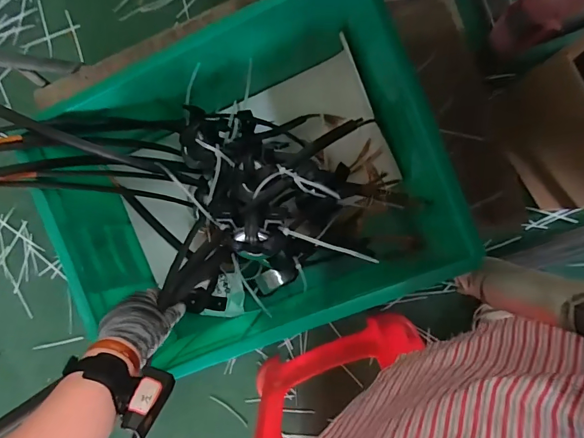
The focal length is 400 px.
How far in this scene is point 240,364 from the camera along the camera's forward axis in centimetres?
88.7

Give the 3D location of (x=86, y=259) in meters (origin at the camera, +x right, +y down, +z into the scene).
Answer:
(-0.306, 0.061, 0.566)

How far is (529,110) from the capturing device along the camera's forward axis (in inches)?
27.71

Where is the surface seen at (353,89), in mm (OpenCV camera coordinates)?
(108, -230, 746)

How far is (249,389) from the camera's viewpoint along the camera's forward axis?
2.928 ft

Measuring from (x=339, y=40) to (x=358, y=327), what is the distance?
549 millimetres

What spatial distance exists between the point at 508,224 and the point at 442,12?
377 mm

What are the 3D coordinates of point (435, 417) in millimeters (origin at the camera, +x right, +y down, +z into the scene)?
(122, 170, 333)

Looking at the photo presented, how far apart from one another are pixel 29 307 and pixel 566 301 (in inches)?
42.18

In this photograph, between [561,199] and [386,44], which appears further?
[561,199]

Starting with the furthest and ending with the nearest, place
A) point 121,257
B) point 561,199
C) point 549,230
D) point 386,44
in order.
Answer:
1. point 549,230
2. point 561,199
3. point 121,257
4. point 386,44

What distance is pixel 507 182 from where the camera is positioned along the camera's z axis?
0.72 meters

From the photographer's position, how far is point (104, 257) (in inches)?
24.71

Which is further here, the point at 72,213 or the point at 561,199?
the point at 561,199

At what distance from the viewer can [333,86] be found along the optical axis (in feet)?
2.46

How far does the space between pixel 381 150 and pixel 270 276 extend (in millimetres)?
294

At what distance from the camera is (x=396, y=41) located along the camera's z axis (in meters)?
0.51

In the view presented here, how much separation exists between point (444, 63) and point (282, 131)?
0.973 ft

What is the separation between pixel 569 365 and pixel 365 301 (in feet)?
0.72

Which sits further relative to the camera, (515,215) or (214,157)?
(515,215)

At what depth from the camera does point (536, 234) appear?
2.785ft

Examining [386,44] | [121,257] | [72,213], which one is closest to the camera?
[386,44]

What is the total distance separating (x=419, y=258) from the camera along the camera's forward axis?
2.341 feet
